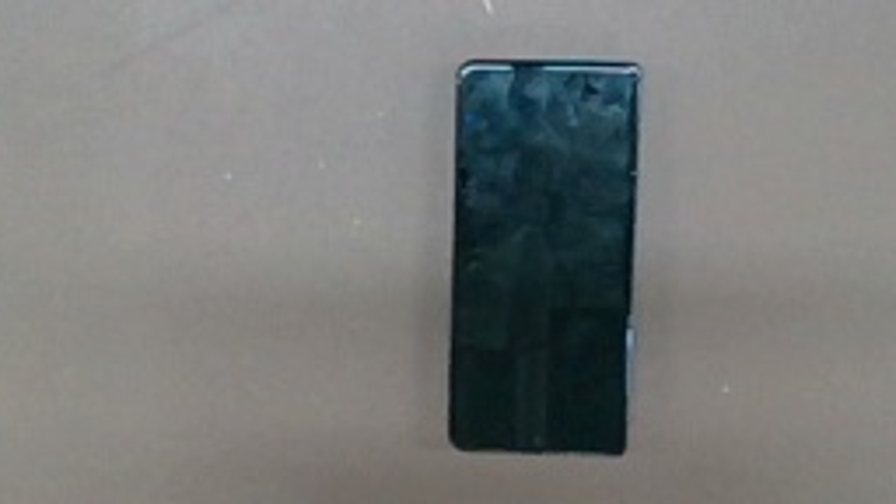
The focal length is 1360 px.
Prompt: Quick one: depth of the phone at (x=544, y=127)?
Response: approximately 53.2 cm

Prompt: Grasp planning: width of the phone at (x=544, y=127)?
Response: approximately 6.9 cm

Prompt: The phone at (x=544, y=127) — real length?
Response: approximately 15.6 cm

